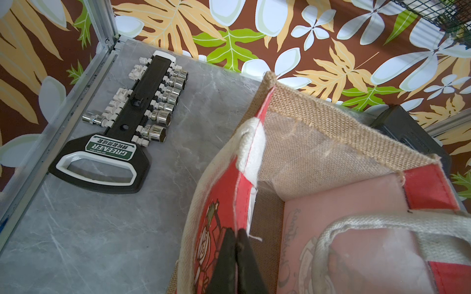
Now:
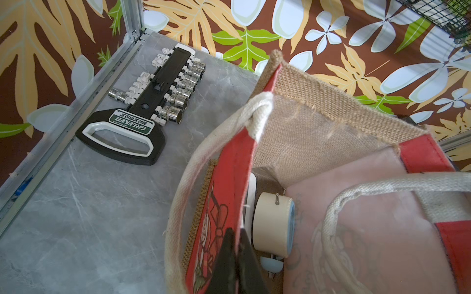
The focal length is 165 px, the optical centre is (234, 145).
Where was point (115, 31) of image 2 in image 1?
[85, 43]
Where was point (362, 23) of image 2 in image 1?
[350, 15]
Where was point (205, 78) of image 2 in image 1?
[189, 86]
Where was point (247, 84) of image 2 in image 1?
[234, 88]
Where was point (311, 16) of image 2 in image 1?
[296, 12]
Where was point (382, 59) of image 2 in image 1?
[372, 51]
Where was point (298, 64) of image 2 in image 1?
[286, 61]
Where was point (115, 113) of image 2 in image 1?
[91, 140]
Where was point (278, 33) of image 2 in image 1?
[262, 31]
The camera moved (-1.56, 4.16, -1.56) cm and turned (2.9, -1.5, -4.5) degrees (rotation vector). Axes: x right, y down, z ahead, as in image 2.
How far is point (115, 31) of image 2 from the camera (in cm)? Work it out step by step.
Match in image 1: (85, 43)
Lens distortion: small, but non-square pixels can throw off triangulation
Depth by eye ≈ 40.9 cm
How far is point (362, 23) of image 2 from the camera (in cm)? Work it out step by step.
Match in image 1: (350, 15)
Lens distortion: small, but non-square pixels can throw off triangulation
Depth by eye ≈ 40.2 cm
